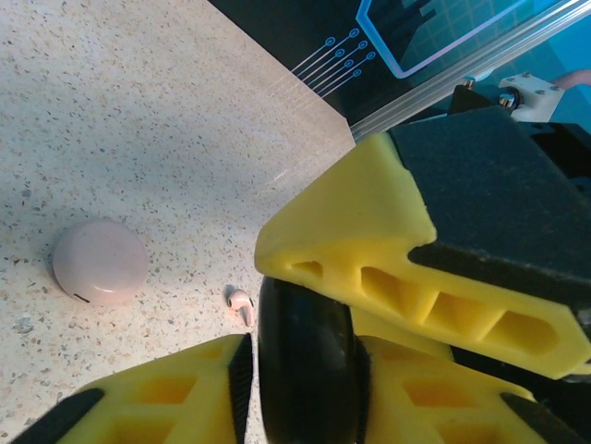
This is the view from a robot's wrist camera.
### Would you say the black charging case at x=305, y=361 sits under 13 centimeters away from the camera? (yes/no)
yes

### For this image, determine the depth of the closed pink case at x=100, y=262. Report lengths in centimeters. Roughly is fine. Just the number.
19

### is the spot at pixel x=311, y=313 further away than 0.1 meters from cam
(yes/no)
no

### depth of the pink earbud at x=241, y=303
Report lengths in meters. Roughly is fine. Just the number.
0.28

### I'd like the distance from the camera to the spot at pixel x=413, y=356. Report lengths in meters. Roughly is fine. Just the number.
0.08

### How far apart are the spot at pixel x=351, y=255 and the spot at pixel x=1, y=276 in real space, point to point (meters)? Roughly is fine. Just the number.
0.18

